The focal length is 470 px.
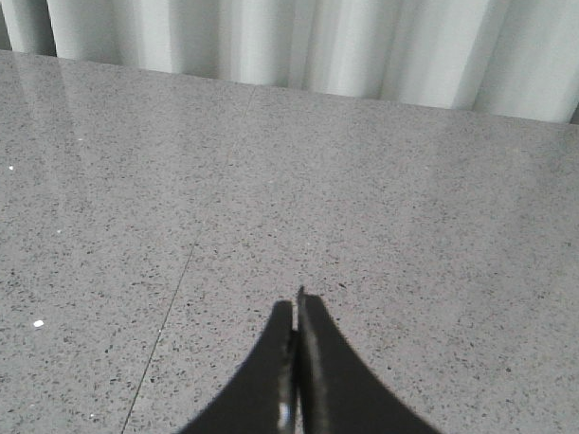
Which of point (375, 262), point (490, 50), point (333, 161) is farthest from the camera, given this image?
point (490, 50)

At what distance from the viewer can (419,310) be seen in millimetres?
353

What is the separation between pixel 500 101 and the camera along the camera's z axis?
66.8cm

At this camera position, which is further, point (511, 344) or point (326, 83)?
point (326, 83)

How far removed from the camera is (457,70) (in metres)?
0.62

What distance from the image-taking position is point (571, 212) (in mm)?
474

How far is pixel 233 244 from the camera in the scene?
1.272 feet

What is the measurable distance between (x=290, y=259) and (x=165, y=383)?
0.451 ft

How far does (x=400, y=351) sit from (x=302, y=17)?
458 mm

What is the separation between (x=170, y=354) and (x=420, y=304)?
7.30 inches

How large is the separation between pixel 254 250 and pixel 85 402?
16.2cm

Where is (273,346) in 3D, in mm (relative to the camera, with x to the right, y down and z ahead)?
(-3, 25, 89)

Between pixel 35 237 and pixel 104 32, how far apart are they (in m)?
0.39

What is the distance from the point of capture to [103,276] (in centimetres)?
34.8

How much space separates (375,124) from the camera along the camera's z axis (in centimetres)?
58.5

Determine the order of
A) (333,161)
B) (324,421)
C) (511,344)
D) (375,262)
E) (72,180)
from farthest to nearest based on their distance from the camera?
1. (333,161)
2. (72,180)
3. (375,262)
4. (511,344)
5. (324,421)

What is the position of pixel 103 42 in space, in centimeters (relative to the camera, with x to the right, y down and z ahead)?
(-25.9, -24.4, 65.0)

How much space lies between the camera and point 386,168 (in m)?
0.51

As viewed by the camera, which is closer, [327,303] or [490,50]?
[327,303]

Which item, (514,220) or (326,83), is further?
(326,83)

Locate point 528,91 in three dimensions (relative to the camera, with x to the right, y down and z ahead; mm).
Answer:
(329, -173, 643)

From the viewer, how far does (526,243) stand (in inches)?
16.91

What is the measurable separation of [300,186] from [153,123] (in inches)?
7.63
